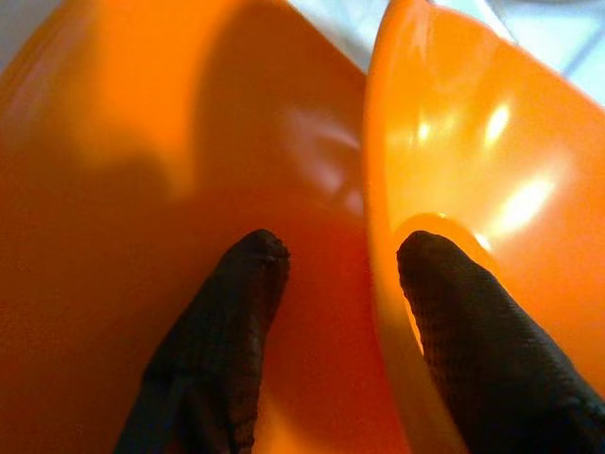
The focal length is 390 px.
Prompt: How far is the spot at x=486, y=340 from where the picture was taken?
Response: About 63mm.

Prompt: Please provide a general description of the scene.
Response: The photo is a close-up in which glossy, curved orange surfaces fill most of the view. Two dark, textured gripper fingers reach in from the bottom, one on either side of a raised edge. A pale, blurred background is visible along the top.

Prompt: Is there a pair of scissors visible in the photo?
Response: No, there is no pair of scissors visible in the photo.

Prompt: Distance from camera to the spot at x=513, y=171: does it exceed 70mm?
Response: Yep.

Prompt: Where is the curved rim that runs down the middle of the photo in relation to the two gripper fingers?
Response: The rim lies between the two gripper fingers.

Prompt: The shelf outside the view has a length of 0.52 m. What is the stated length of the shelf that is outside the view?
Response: The stated length of the shelf is 0.52 m.

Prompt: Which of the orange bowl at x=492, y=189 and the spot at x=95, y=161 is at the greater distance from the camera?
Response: The orange bowl at x=492, y=189.

